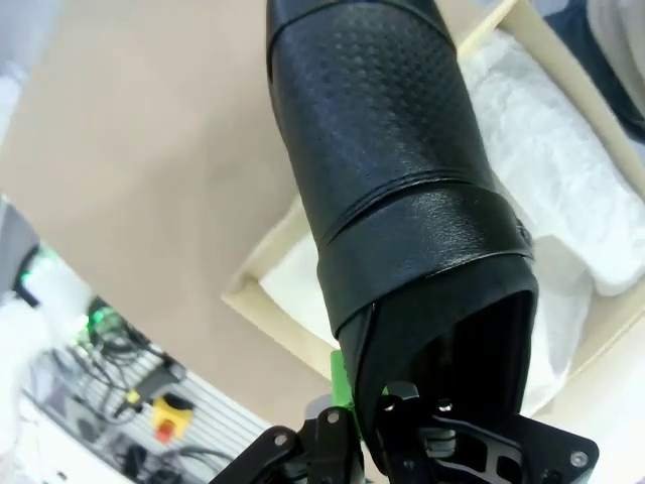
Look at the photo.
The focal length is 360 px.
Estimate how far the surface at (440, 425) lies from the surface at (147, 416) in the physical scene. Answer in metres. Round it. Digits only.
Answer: 0.82
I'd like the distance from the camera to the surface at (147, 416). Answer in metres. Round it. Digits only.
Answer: 0.71
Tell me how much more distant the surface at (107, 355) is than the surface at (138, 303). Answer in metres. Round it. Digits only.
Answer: 0.17
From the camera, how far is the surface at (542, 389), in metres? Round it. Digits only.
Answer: 0.29
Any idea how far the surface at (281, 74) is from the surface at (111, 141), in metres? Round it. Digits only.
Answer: 0.37
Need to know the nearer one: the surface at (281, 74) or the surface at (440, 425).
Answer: surface at (440, 425)
